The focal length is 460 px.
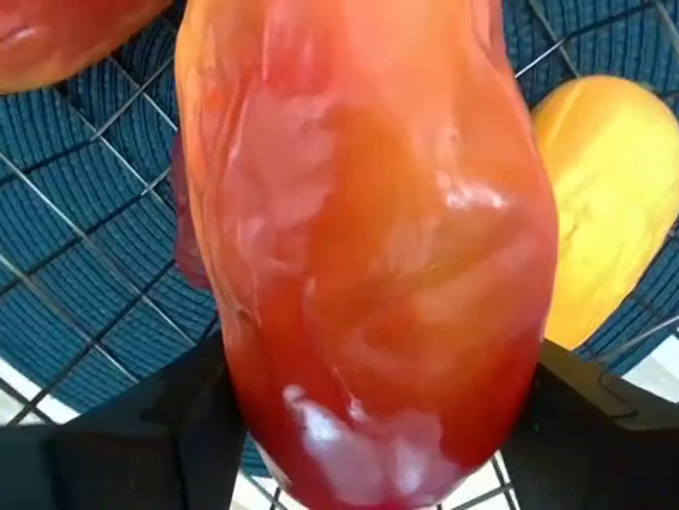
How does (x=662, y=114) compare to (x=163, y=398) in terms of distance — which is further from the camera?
(x=662, y=114)

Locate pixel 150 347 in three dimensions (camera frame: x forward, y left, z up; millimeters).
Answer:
(222, 94, -46)

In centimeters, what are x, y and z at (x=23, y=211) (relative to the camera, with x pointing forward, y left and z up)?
(19.8, 14.3, 1.9)

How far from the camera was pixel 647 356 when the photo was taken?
0.703 feet

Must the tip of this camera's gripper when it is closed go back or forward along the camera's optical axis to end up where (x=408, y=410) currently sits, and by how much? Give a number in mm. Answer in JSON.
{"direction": "back", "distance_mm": 40}

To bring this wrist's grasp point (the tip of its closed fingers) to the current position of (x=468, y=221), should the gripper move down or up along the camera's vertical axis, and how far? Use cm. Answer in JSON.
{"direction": "up", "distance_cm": 2.4}

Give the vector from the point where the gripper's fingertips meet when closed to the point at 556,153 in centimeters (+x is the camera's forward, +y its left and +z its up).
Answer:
(1.8, -5.4, 4.7)

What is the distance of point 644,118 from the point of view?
12.9 centimetres

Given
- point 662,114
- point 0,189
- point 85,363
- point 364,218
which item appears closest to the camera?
point 364,218

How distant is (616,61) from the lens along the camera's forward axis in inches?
6.59

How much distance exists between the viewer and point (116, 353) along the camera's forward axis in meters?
0.224

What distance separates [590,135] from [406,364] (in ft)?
0.318

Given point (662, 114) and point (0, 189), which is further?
point (0, 189)

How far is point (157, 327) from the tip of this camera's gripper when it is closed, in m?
0.144

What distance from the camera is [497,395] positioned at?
7.4 centimetres

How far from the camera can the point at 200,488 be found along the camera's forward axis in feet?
0.227

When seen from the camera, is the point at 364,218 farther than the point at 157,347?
No

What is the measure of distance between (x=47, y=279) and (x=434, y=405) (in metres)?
0.209

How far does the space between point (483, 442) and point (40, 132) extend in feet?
0.662

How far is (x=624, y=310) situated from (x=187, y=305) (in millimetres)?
197

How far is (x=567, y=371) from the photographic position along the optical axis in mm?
76

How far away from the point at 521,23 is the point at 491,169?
0.434ft

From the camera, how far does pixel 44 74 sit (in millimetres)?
127

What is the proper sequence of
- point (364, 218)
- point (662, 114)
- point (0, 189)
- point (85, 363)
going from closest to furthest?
point (364, 218), point (662, 114), point (0, 189), point (85, 363)

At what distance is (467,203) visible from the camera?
61mm

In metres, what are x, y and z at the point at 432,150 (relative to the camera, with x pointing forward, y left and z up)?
(0.059, -0.012, 0.013)
